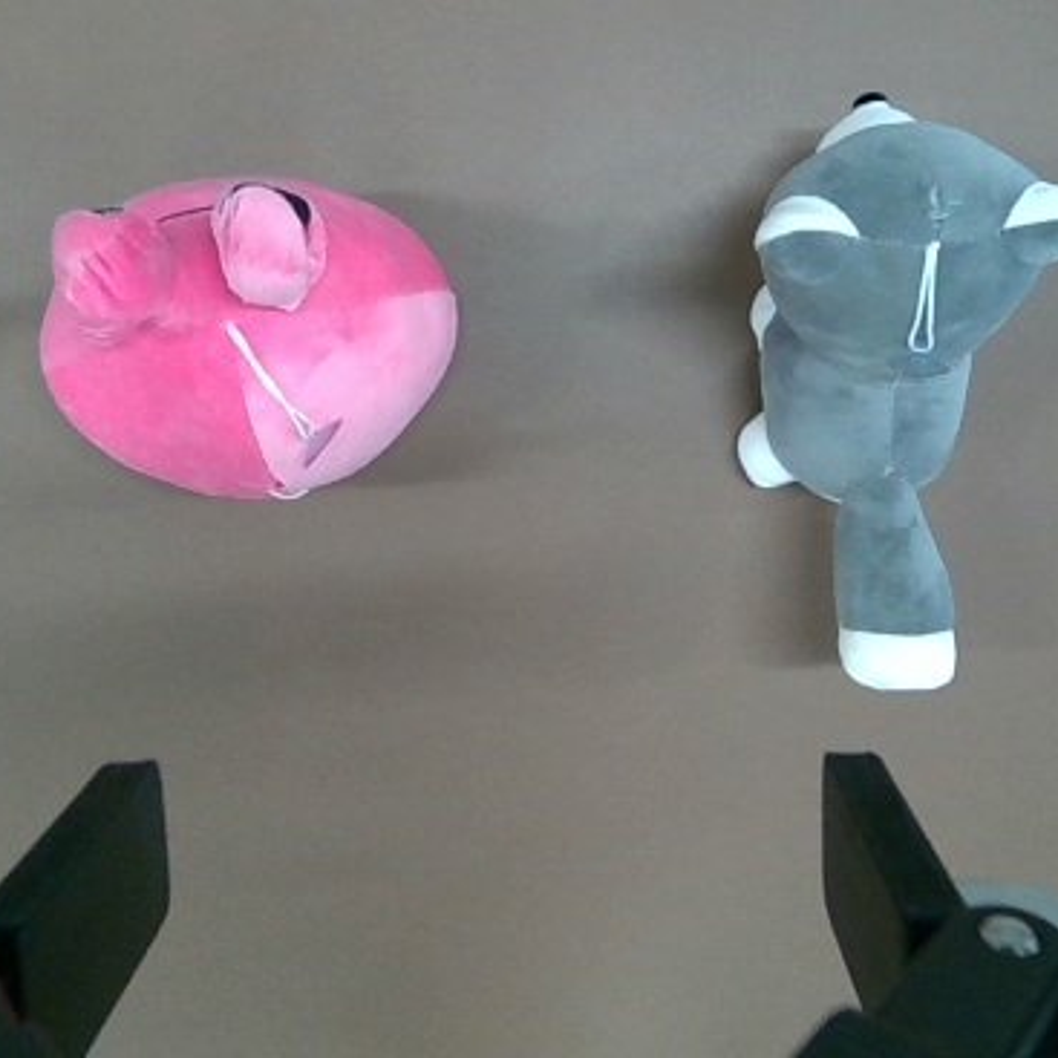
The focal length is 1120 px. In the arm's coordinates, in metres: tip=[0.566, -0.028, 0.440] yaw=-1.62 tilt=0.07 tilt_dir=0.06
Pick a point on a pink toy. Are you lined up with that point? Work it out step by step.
Pink toy: pixel (246, 330)
Where the gripper would land: (548, 444)
Gap right in the image ≈ -0.120 m
Gap up in the image ≈ 0.064 m
Image right, in the arm's axes = (cos(yaw), sin(yaw)) = (cos(-1.62), sin(-1.62)) = (-0.049, -0.999)
Image up, in the arm's axes = (-sin(yaw), cos(yaw)) = (0.999, -0.049)
Move = gap right × image right + gap up × image up = -0.120 × (-0.049, -0.999) + 0.064 × (0.999, -0.049) = (0.070, 0.117) m
Target = tip + move = (0.566, -0.028) + (0.070, 0.117) = (0.636, 0.089) m
Length of the move = √(0.070² + 0.117²) = 0.136 m
Lined up (within 0.02 m)? 0.136 ≥ 0.02, so no
